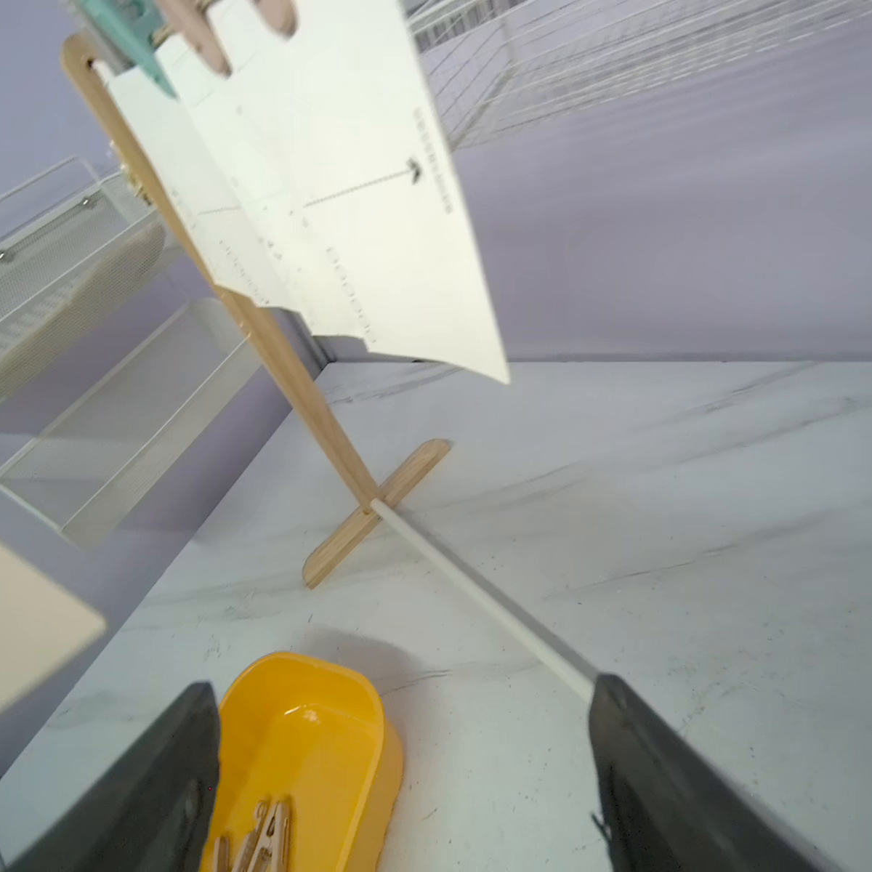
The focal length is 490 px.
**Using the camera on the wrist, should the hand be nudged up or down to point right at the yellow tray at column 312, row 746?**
down

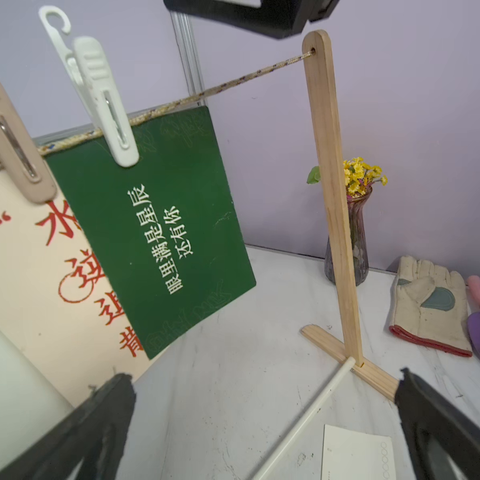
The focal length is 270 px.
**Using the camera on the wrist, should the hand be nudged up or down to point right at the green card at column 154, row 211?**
up

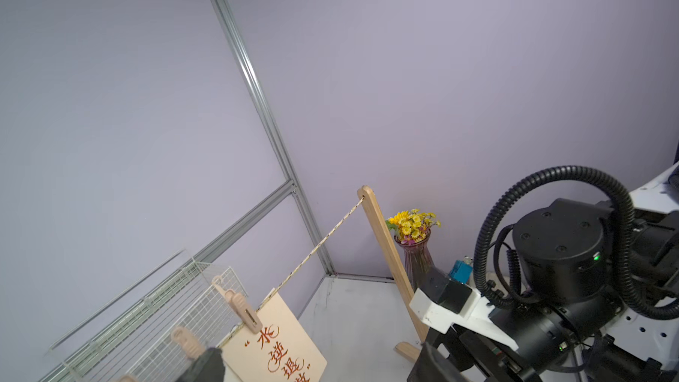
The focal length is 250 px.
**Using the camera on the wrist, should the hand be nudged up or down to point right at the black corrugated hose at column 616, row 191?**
up

